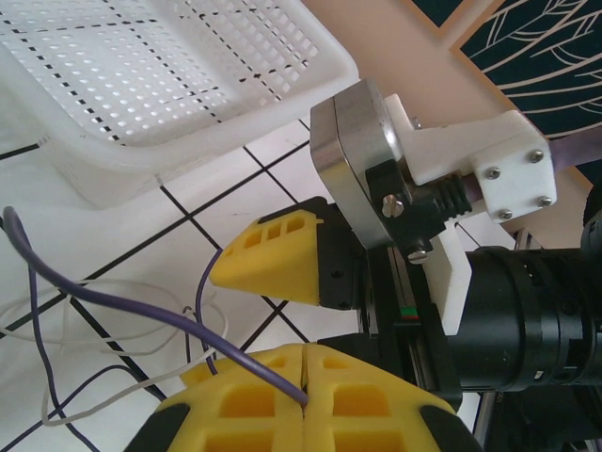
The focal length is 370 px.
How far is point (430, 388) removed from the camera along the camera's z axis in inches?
4.57

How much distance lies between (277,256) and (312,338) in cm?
13.1

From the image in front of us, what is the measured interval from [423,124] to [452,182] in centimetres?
54.7

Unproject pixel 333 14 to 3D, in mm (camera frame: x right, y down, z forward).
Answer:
(55, -344, 595)

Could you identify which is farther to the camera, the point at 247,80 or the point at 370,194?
the point at 247,80

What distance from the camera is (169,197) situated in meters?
0.29

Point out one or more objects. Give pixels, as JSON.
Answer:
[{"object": "purple wire", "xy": [113, 302]}, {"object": "pale wire", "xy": [103, 400]}]

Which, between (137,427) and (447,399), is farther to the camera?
(137,427)

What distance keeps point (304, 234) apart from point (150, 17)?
339 millimetres

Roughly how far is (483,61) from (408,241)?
20.60 inches

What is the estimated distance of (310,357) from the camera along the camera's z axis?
0.08 metres

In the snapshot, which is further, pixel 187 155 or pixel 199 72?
pixel 199 72

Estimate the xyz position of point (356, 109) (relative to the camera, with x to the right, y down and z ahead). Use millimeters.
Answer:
(17, -36, 113)

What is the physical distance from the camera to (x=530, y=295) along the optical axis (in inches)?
5.58

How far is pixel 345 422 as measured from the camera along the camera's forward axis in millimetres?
60

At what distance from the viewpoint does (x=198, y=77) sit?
37.3cm

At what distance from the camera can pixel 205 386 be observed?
7.1cm

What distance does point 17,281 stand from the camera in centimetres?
21.0
